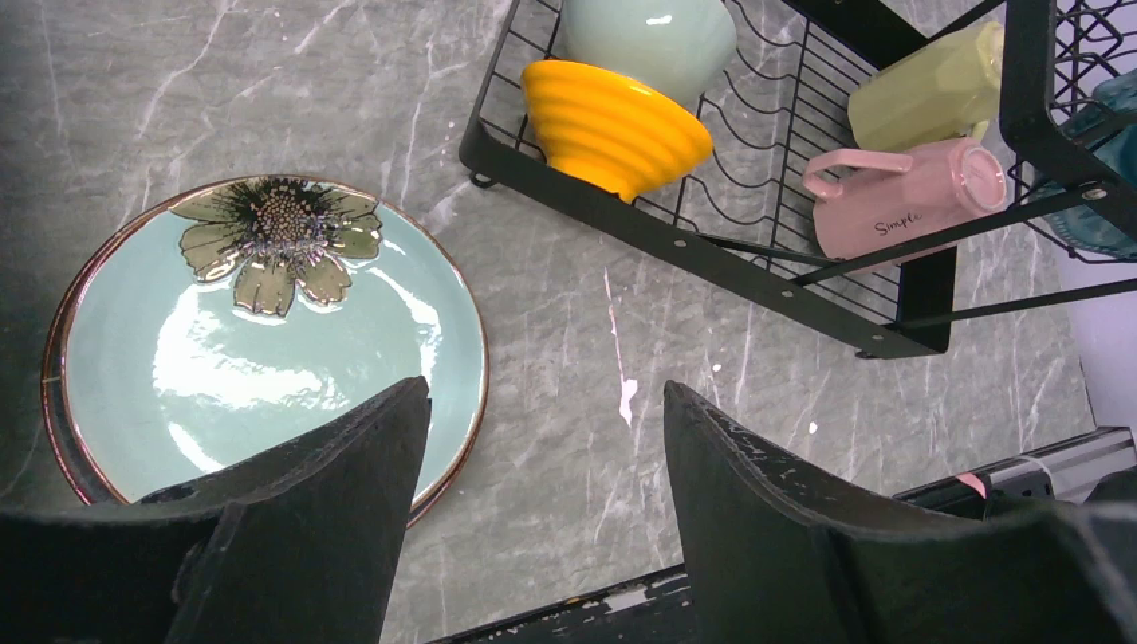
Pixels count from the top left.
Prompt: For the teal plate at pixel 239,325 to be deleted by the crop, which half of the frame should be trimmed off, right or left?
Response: left

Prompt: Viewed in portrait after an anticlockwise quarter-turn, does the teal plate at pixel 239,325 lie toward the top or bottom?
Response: bottom

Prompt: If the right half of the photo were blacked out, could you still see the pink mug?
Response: no

